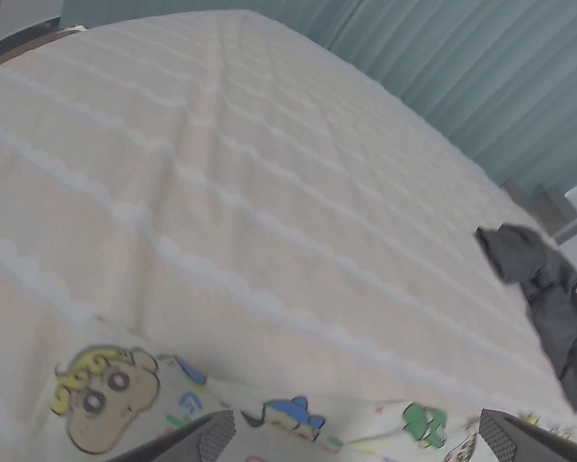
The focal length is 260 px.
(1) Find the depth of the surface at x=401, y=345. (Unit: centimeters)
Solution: 20.9
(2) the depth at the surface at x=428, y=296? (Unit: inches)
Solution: 10.7
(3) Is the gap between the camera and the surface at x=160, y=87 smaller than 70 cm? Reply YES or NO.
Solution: YES
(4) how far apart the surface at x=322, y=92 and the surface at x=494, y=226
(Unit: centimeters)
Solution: 56.2
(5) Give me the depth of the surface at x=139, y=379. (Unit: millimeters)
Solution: 109
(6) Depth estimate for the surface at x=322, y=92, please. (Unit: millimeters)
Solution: 562
